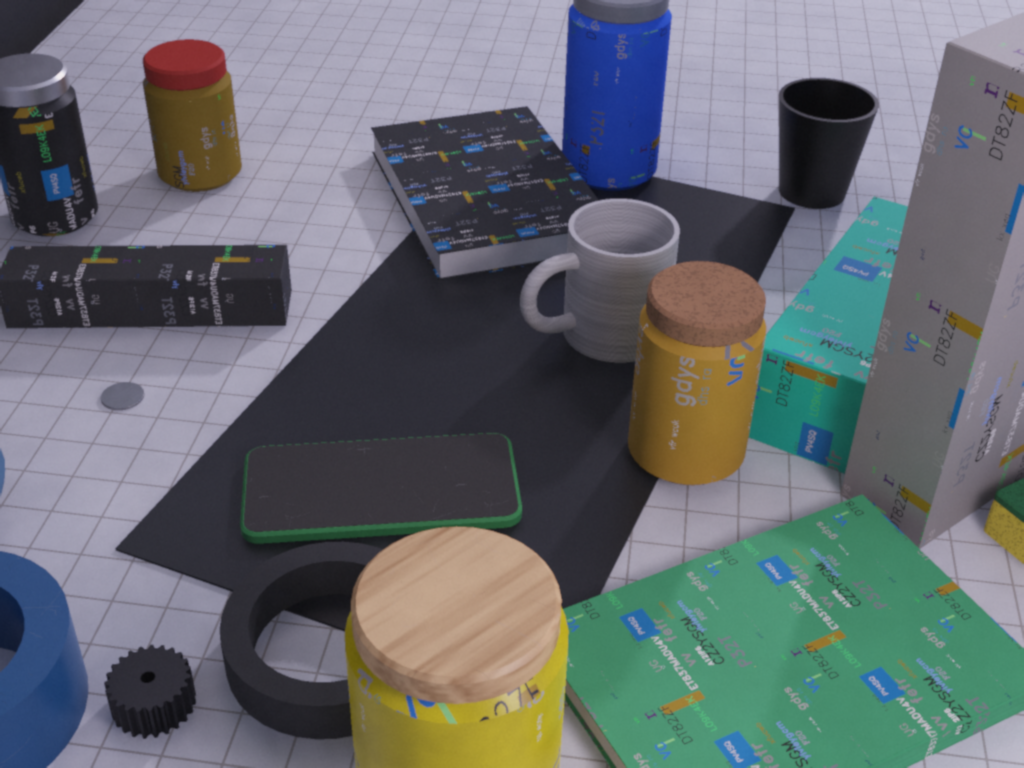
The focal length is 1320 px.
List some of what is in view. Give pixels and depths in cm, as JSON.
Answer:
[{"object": "cup", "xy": [821, 143], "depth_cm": 94.5}, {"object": "gear", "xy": [150, 691], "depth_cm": 60.0}]

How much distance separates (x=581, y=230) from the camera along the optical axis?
832 mm

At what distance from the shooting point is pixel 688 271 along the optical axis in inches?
27.90

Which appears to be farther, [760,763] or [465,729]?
[760,763]

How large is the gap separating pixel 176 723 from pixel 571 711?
182 millimetres

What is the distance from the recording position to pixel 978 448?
688 mm

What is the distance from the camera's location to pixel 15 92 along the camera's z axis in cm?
86.5

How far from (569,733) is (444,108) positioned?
2.089ft

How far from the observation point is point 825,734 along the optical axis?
591 millimetres

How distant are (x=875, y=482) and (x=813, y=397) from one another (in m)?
0.058

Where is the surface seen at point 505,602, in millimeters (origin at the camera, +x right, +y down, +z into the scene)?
(-2, 83, 505)

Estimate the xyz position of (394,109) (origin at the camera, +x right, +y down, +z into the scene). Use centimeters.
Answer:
(-9.8, -22.9, 110.2)

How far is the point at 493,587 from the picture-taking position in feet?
1.676

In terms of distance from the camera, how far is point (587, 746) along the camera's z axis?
60.5 centimetres

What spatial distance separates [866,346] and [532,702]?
34.1 cm

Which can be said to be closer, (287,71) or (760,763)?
(760,763)

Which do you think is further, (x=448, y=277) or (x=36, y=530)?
(x=448, y=277)

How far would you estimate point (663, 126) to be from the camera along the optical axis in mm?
1087
